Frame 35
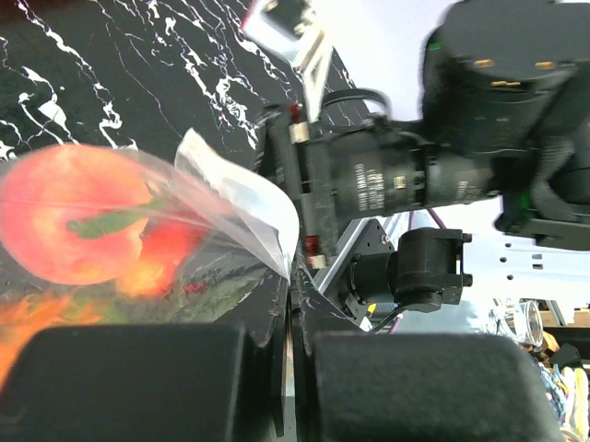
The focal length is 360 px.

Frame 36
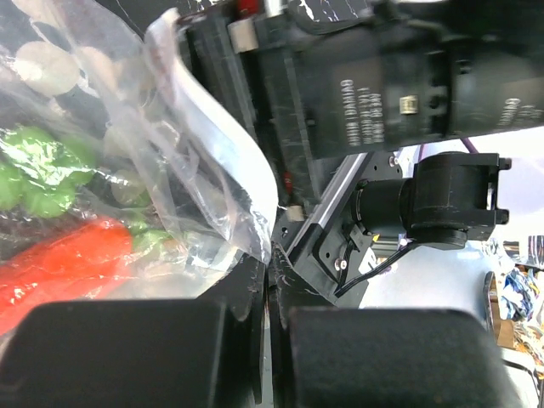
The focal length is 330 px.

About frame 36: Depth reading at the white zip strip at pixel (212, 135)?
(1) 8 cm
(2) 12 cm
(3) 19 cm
(2) 12 cm
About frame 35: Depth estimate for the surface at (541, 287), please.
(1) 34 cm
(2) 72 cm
(1) 34 cm
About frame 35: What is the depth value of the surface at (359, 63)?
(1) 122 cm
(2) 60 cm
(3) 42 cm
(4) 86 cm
(2) 60 cm
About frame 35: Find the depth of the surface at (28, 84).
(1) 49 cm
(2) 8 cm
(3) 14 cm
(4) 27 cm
(4) 27 cm
